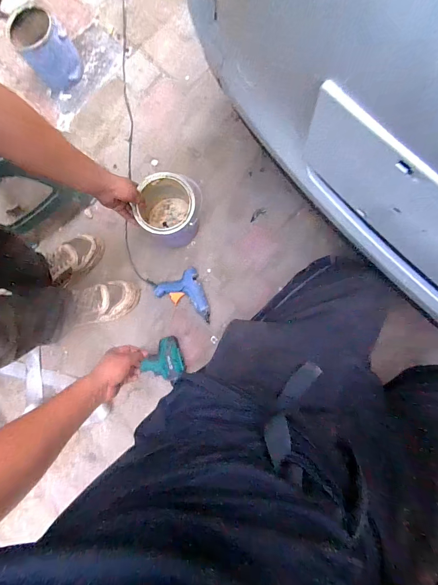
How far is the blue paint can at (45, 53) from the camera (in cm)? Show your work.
Edge pixels: (16, 9), (76, 84)
True span ~ 30.1 cm
Apparent span = sqrt((76 - 16)**2 + (84 - 9)**2) = 96 px
Focal length ~ 290 px
Distance = focal length * true span / apparent span = 290 * 30.1 / 96 = 90.9 cm
